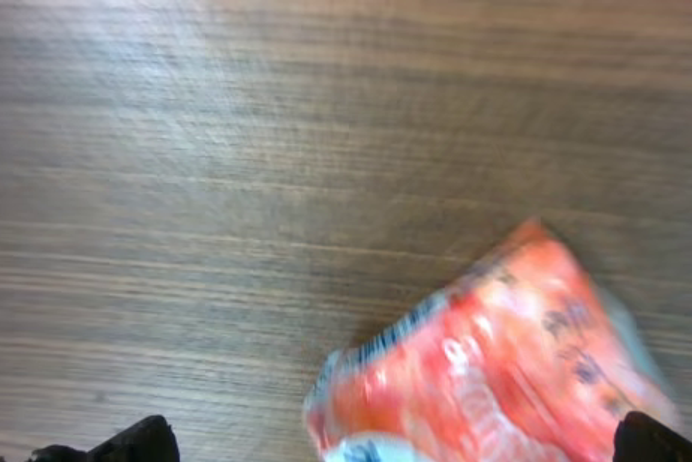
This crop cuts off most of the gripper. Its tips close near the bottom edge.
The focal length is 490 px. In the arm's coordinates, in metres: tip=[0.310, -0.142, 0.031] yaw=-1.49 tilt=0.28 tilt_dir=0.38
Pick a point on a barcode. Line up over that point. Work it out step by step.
Barcode: pixel (382, 339)
Spot straight below the gripper: (399, 409)
Offset right in the image ≈ -0.005 m
Offset up in the image ≈ 0.013 m
Image right, in the arm's axes = (cos(yaw), sin(yaw)) = (cos(-1.49), sin(-1.49)) = (0.081, -0.997)
Image up, in the arm's axes = (-sin(yaw), cos(yaw)) = (0.997, 0.081)
Move = offset right · image right + offset up · image up = -0.005 · (0.081, -0.997) + 0.013 · (0.997, 0.081) = (0.013, 0.006) m
New position = tip + move = (0.310, -0.142) + (0.013, 0.006) = (0.323, -0.136) m
Length of the move = √(0.013² + 0.006²) = 0.014 m
Lined up already (within 0.02 m)? 0.014 < 0.02, so yes
